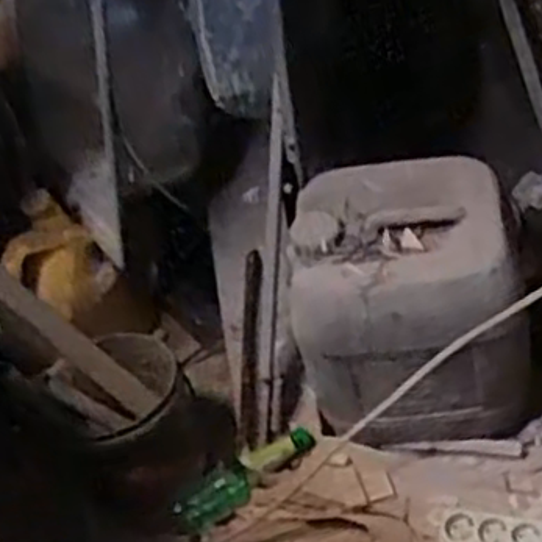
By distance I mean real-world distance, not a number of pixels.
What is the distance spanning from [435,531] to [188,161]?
24.31 inches

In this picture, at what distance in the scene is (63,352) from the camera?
137.1cm

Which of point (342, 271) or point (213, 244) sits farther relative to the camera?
point (213, 244)

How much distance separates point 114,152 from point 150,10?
197mm

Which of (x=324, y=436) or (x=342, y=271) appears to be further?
(x=324, y=436)

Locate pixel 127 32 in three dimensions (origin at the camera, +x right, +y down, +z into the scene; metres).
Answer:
(-0.186, -0.318, 1.394)

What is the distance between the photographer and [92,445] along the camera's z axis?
4.403ft

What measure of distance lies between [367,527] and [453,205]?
1.483 ft

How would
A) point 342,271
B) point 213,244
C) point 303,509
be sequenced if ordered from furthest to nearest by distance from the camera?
point 213,244
point 303,509
point 342,271

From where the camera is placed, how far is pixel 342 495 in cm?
133.4

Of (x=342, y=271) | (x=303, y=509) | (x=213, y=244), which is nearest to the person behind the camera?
(x=342, y=271)

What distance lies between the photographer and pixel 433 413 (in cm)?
128.8

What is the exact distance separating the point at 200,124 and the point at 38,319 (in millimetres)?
340

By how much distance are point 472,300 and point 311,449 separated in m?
0.372

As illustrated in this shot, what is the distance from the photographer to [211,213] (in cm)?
150.9

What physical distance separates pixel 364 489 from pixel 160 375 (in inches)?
13.76

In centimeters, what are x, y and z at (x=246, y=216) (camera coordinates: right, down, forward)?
(-3.4, -8.1, 153.4)

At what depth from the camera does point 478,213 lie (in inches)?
46.52

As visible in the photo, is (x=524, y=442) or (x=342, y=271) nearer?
(x=342, y=271)

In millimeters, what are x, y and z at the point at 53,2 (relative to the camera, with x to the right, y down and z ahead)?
(-302, -381, 1504)

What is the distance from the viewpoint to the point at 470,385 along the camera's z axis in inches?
49.88

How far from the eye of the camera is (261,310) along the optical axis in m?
1.353

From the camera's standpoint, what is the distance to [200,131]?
1.396m
